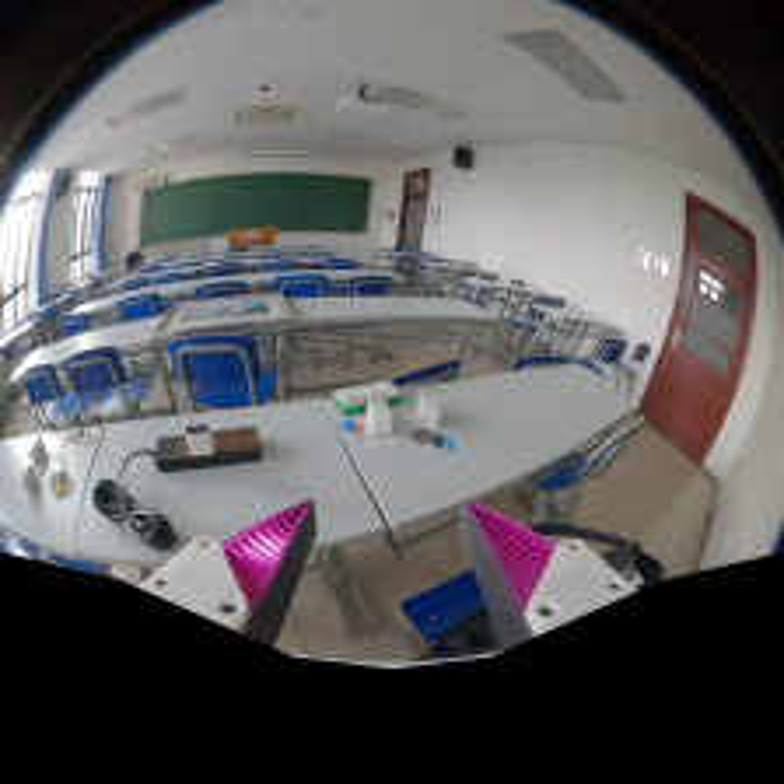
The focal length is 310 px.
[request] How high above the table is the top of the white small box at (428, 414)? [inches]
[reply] Its top is 1.9 inches up.
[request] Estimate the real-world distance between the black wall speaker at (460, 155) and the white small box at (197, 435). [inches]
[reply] I get 224.6 inches.
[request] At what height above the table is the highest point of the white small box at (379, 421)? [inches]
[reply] It reaches 1.9 inches.
